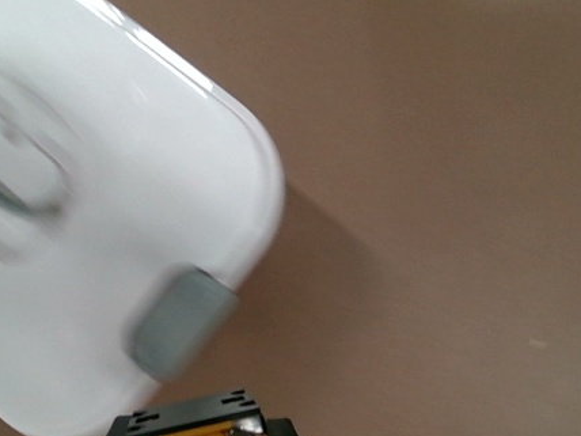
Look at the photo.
<question>depth check: point (x=57, y=10) vs point (x=488, y=344), which is farther
Options: point (x=488, y=344) | point (x=57, y=10)</question>
<answer>point (x=488, y=344)</answer>
